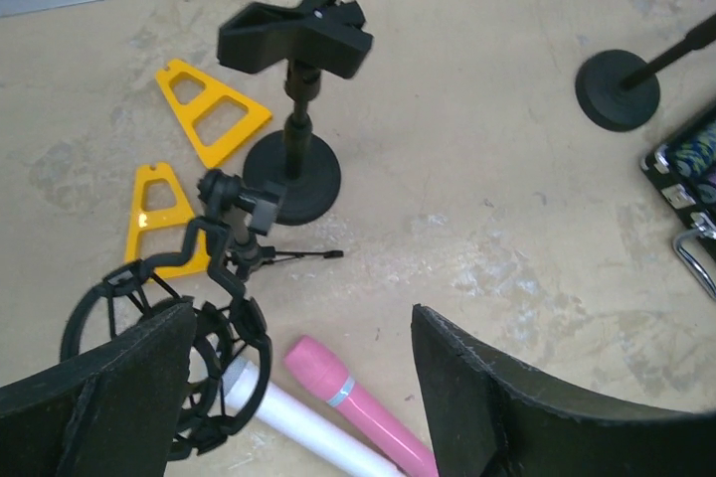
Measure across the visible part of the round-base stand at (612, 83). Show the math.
True span ≈ 10.7 cm
Edges: (594, 55), (641, 126)
Span in the image = √((641 − 594)² + (126 − 55)²) = 85 px
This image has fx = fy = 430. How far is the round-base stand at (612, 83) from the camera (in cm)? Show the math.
Distance = focal length × true span / span in the image = 430 × 10.7 / 85 = 54.1 cm
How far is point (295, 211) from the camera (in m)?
0.465
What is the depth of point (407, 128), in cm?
51.2
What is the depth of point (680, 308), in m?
0.512
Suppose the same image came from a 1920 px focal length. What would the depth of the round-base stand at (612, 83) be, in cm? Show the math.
Distance = focal length × true span / span in the image = 1920 × 10.7 / 85 = 241.7 cm
